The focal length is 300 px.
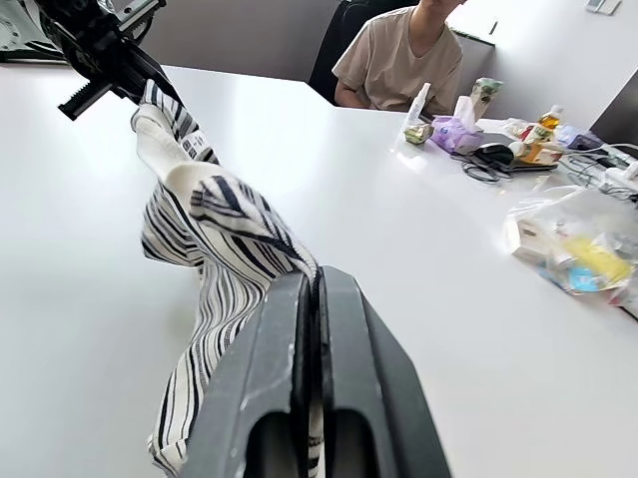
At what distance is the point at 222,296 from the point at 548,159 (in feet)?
3.589

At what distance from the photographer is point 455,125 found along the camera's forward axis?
85.4 centimetres

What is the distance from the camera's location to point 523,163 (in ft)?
2.936

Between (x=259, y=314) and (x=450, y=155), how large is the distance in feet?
2.999

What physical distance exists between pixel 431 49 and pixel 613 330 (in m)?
1.102

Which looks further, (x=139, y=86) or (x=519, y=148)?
(x=519, y=148)

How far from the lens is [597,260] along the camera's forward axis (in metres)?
0.508

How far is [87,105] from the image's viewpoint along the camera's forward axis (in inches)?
10.66

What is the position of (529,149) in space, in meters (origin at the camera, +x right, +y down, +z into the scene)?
(0.607, -0.257, 0.894)

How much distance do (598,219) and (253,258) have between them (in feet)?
2.098

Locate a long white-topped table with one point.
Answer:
(398, 258)

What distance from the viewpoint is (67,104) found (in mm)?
264

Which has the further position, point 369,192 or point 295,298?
point 369,192

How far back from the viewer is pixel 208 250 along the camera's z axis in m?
0.111

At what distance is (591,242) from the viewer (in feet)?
1.686

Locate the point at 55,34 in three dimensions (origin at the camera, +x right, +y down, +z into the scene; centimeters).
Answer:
(-20.7, -16.1, 23.9)

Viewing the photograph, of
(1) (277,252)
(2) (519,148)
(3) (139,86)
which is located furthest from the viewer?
(2) (519,148)

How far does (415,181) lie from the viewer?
687mm
